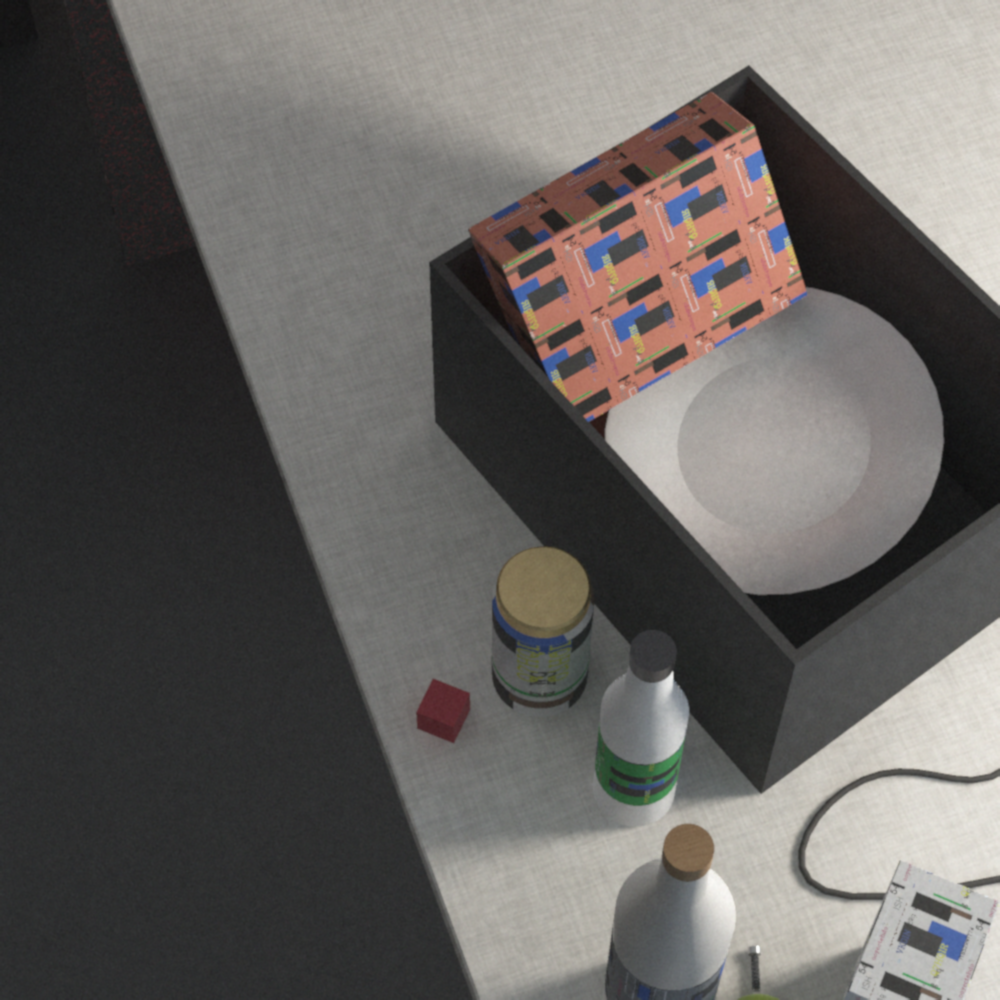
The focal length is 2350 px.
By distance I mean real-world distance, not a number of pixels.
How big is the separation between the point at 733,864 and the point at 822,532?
248mm

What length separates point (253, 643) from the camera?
2.703m

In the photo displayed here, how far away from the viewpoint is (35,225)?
299.1 centimetres

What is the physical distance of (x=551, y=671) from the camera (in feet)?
5.493

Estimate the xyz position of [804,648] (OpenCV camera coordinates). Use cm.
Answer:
(19.9, 9.7, 153.3)

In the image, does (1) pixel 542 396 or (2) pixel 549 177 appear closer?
(1) pixel 542 396

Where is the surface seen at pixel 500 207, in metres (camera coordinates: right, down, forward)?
(0.000, -0.246, 1.978)

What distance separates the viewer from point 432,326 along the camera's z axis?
69.00 inches

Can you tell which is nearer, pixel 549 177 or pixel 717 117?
pixel 717 117

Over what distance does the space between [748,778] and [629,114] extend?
24.46 inches

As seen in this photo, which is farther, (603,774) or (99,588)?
(99,588)

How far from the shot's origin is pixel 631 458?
1.740 metres

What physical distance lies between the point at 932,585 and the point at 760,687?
0.446 feet

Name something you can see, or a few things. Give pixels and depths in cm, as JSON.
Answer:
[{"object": "cube", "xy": [443, 710], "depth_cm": 171.8}]

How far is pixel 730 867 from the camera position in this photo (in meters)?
1.691

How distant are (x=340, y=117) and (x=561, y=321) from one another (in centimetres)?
45.6

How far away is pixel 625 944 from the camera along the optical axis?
4.819 ft

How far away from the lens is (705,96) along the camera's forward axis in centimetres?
168.4
